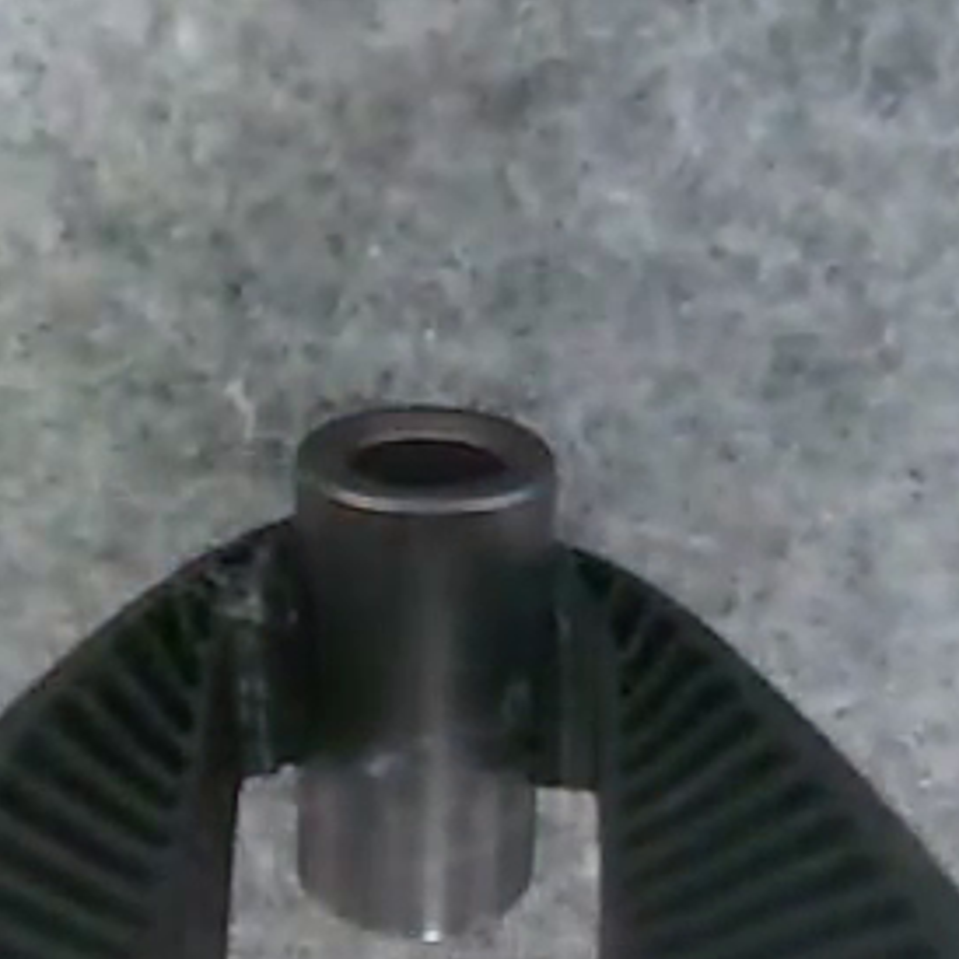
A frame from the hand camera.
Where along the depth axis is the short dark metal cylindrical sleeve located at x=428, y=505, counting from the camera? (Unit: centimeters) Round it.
~11cm

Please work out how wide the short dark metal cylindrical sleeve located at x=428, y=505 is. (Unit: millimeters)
~17mm

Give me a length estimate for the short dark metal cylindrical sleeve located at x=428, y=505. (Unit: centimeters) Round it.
~4cm

